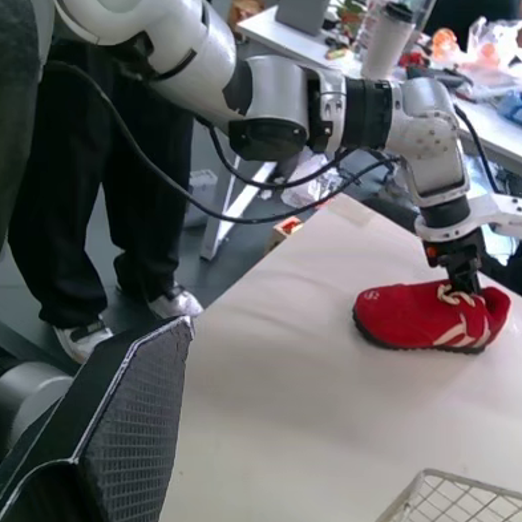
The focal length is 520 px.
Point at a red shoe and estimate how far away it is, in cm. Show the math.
Location: (400, 316)
Edge pixels: (353, 311), (504, 320)
Apparent size = √((504 - 353)² + (320 - 311)²) = 151 px
Physical size ≈ 15.4 cm
Distance = focal length × physical size / apparent size = 520 × 15.4 / 151 = 53.0 cm
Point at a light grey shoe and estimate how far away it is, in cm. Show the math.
Location: (79, 340)
Edge pixels: (64, 349), (92, 322)
Apparent size = √((92 - 64)² + (349 - 322)²) = 39 px
Physical size ≈ 8.4 cm
Distance = focal length × physical size / apparent size = 520 × 8.4 / 39 = 112.0 cm
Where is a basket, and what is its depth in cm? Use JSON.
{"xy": [444, 516], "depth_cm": 39.4}
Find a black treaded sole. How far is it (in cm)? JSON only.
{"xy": [371, 339], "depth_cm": 51.1}
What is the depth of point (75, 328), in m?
1.149
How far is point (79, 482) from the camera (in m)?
0.060
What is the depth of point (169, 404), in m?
0.088
